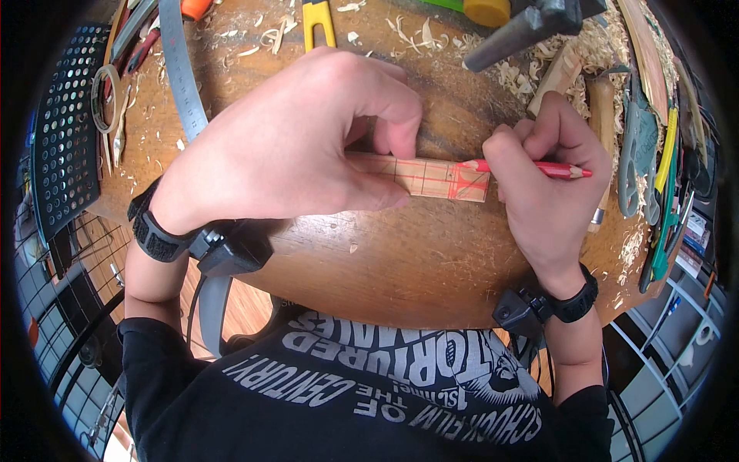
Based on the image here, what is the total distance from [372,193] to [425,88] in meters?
0.08

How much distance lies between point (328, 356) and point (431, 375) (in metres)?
0.10

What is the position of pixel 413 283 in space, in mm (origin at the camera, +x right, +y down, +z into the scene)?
(32, 42, 189)

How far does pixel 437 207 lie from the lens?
16.2cm

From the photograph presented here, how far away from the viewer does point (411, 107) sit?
0.311 ft

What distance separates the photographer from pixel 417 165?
138 millimetres

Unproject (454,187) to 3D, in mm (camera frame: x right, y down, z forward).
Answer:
(51, -29, 144)

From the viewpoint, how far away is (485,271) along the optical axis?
184 mm

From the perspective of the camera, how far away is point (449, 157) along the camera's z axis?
5.78 inches

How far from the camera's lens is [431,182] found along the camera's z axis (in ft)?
0.47

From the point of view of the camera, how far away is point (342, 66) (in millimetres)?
66

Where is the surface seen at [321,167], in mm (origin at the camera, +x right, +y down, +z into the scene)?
(-21, -26, 90)

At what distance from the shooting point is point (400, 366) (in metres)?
0.21

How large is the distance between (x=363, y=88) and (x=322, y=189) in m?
0.04

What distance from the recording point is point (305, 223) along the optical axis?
0.552ft
